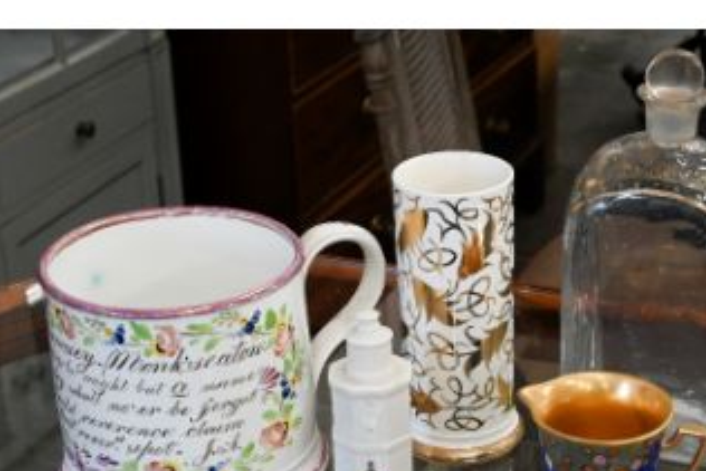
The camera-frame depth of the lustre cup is 122 centimetres.
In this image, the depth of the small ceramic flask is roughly 127 centimetres.
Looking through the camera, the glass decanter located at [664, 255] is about 137 centimetres away.
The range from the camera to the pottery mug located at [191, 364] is 124 centimetres.
